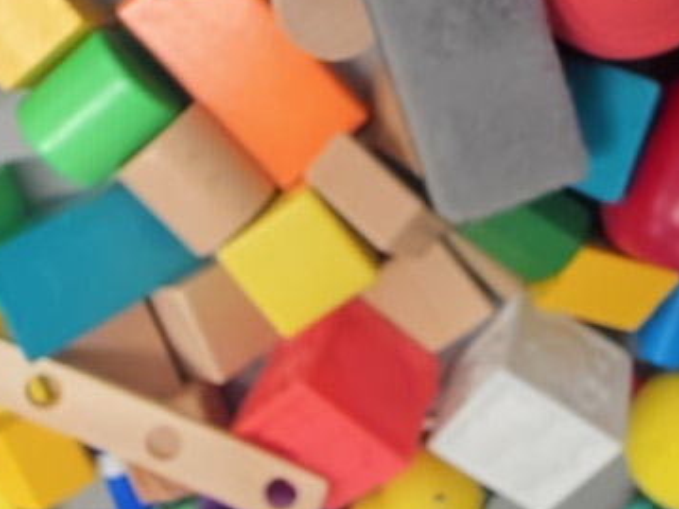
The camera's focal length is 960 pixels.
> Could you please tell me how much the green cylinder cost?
Can't tell from the photo.
> Taking depth into account, what's the distance between the white cube near [532, 411] and the holed wooden strip near [25, 386]? In centimeters, please. Answer in a sentence.
Going straight from the white cube near [532, 411] to the holed wooden strip near [25, 386] covers 19.3 centimetres.
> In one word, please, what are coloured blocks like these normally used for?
Building
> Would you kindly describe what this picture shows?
It shows a slightly blurry, jumbled pile of painted and plain wooden-looking blocks in various shapes, along with a strip that has holes in it.
> Which has the larger depth value, the red block near [343, 398] or the grey slab near [451, 0]? Answer in a sentence.
Of the red block near [343, 398] and the grey slab near [451, 0], the camera is farther from the red block.
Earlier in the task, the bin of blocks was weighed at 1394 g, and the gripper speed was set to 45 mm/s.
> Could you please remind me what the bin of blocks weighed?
1394 g
